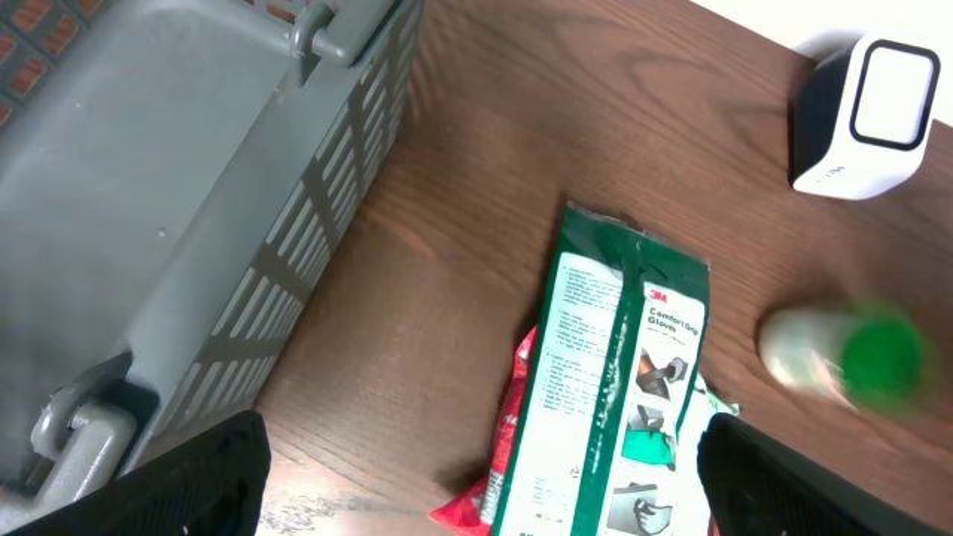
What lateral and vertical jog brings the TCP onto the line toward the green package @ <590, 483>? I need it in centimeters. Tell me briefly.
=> Slide 7.7 centimetres right and 20.6 centimetres down.
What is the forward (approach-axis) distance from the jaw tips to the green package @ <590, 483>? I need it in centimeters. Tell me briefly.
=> The green package @ <590, 483> is 16.2 centimetres ahead.
